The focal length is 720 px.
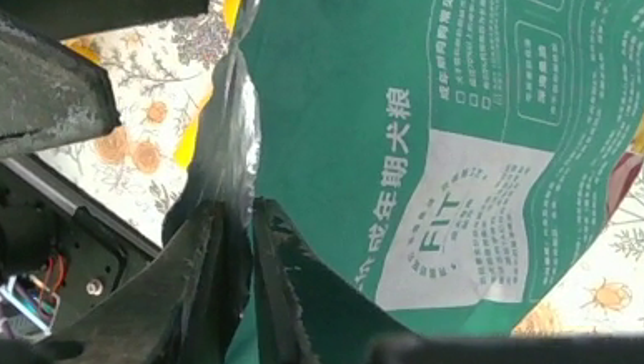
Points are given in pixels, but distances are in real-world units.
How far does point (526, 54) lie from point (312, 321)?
16.8cm

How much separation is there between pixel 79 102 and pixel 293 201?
5.5 centimetres

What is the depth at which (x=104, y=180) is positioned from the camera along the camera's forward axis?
61.9cm

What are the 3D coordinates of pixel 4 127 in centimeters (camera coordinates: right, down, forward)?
(-5.9, -1.0, 12.8)

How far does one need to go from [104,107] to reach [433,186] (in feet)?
0.343

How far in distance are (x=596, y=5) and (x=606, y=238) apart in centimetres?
23.6

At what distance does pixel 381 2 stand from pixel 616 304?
0.346 metres

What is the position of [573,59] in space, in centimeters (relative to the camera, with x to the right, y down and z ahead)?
(8.3, -4.2, 24.9)

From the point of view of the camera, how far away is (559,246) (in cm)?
27.2

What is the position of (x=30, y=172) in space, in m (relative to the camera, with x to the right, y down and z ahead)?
(-0.272, -0.009, 0.648)

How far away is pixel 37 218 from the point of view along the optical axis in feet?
2.055

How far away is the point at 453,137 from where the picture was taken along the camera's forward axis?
202 millimetres

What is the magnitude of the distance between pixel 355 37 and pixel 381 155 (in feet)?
0.102

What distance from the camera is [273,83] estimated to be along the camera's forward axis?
5.75 inches

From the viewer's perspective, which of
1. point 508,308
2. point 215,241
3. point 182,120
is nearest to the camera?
point 215,241

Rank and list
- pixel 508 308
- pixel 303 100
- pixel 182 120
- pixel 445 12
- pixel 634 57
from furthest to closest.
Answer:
pixel 182 120 > pixel 634 57 > pixel 508 308 > pixel 445 12 > pixel 303 100

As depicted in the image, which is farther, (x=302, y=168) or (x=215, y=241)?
(x=302, y=168)

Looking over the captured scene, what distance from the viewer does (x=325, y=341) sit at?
7.8 cm

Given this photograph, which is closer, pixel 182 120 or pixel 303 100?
pixel 303 100

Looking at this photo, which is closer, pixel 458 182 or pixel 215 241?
pixel 215 241

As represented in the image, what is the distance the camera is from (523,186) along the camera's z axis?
9.49 inches

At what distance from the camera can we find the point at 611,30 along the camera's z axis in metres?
0.264

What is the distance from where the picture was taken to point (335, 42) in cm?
16.0
